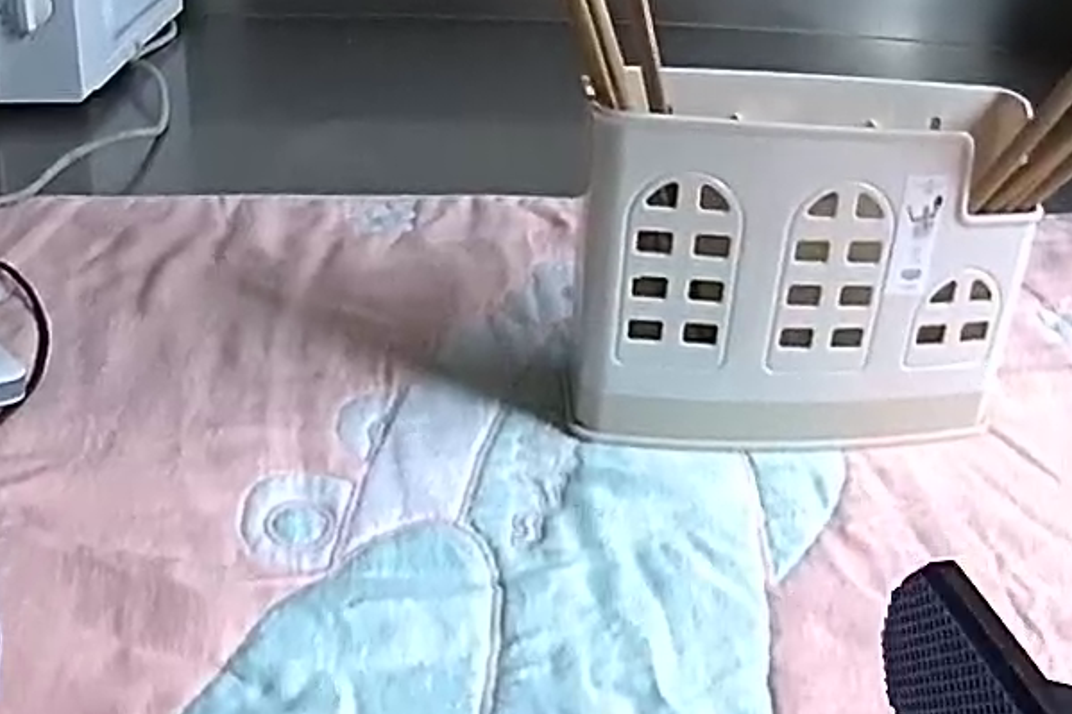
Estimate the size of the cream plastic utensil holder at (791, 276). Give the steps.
Actual size ≈ 15.7 cm
Opposite edges: (798, 446), (817, 75)
Size in pixels = √((817 − 798)² + (446 − 75)²) = 371 px
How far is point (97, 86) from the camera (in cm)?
86.8
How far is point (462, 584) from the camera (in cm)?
37.6
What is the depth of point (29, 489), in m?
0.411
